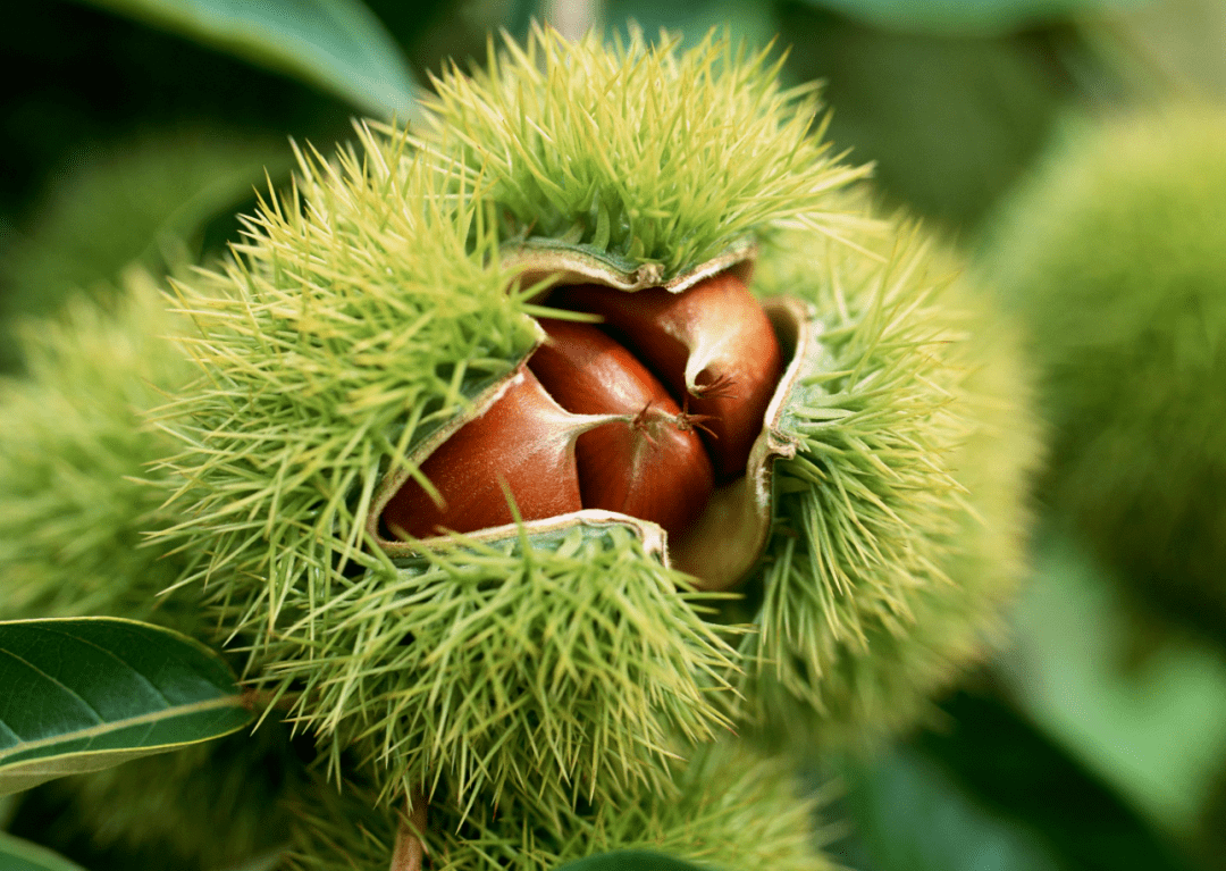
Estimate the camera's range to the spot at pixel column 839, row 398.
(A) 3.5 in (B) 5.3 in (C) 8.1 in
B
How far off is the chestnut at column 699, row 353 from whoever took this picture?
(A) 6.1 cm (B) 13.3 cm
B
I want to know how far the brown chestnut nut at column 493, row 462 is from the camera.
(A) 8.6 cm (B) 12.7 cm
B
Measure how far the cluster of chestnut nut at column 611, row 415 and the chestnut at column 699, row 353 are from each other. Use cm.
1.1 cm
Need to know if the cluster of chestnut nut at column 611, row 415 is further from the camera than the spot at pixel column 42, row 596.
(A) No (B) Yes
A
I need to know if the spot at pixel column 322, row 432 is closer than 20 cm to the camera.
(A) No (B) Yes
B
